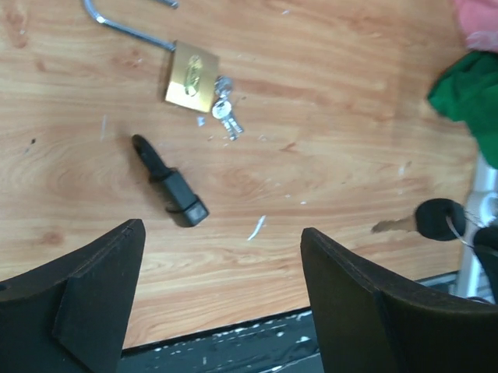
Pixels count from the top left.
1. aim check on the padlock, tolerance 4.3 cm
nope
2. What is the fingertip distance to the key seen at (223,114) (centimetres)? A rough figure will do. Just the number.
22
